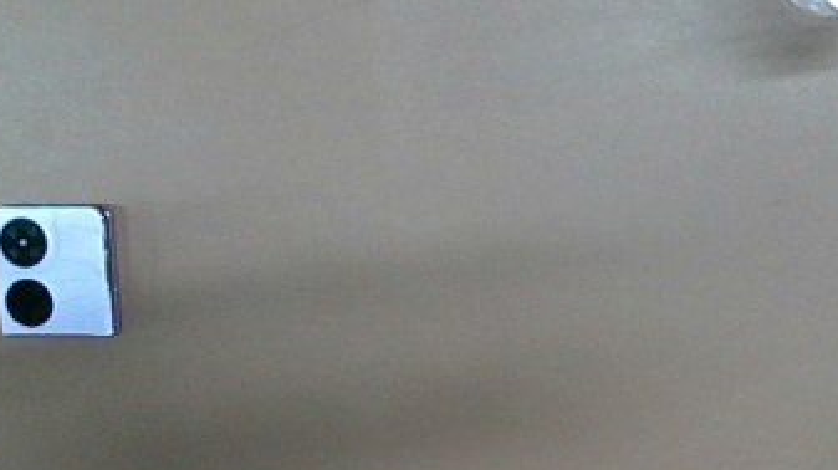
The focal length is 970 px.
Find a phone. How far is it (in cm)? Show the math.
Position in the image: (53, 247)
Edge pixels: (54, 205), (54, 334)
Size in the image = 334 − 205 = 129 px
Actual size ≈ 8.5 cm
Depth = focal length × actual size / size in the image = 970 × 8.5 / 129 = 63.9 cm
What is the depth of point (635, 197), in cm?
61.4
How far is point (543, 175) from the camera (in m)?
0.614
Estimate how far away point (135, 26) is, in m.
0.609
